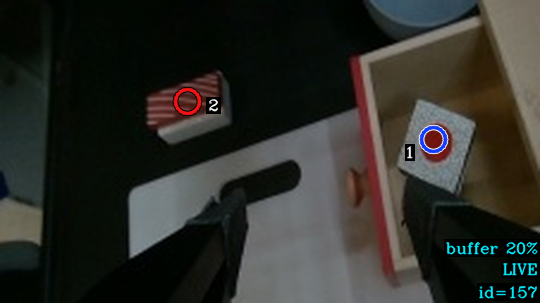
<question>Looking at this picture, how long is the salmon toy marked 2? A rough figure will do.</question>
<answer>88 mm.</answer>
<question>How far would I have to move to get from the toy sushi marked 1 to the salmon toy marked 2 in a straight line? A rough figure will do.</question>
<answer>252 mm.</answer>
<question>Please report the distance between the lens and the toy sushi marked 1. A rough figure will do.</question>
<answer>250 mm.</answer>
